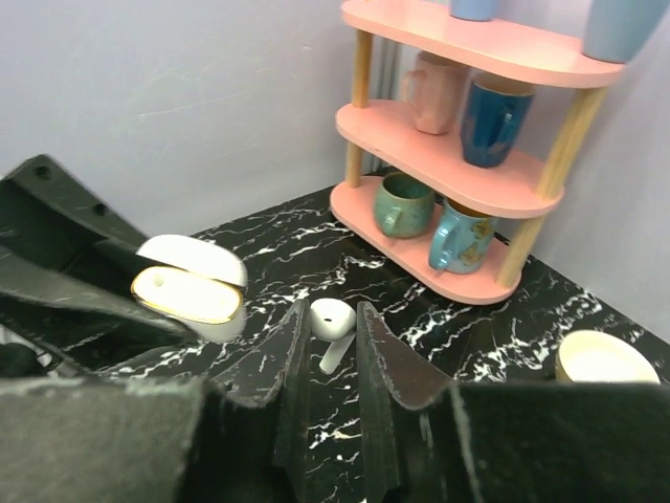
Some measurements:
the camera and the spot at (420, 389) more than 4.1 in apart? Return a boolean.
False

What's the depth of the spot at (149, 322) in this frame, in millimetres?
Approx. 190 mm

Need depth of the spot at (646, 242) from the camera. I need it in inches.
Approx. 23.1 in

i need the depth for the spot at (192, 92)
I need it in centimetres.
Approx. 65.3 cm

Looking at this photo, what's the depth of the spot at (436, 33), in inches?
Approx. 19.7 in

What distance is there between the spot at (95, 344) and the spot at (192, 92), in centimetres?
Approx. 54.5 cm

